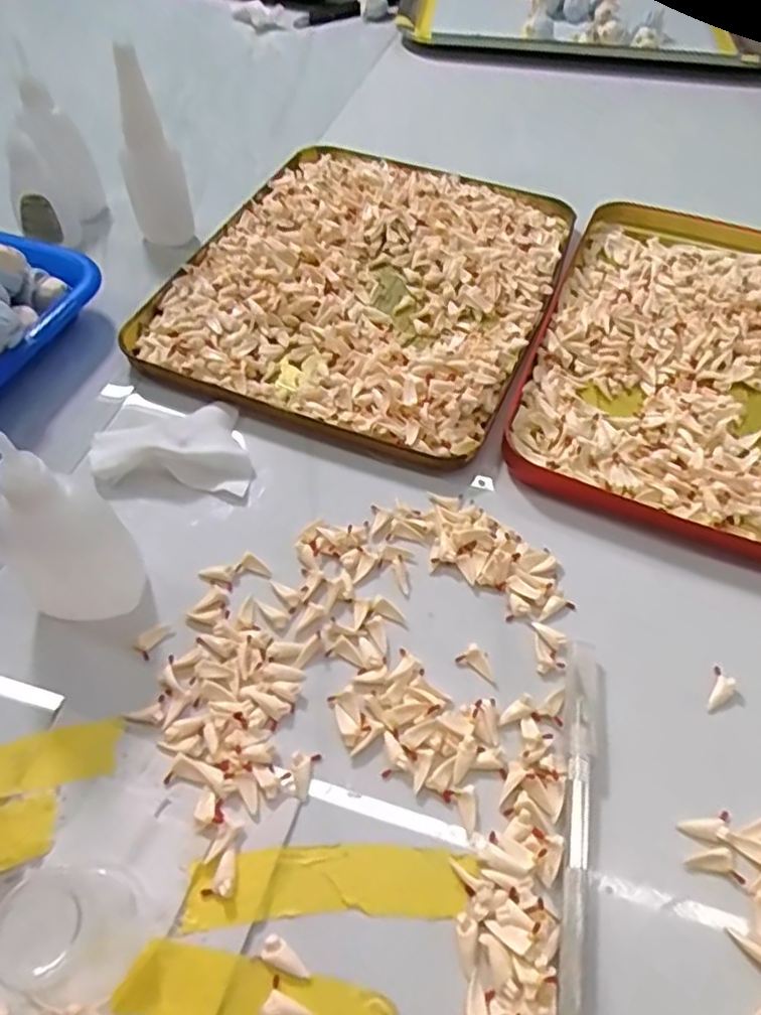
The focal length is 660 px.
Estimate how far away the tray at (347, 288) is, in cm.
38.6
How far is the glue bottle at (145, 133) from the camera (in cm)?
37.9
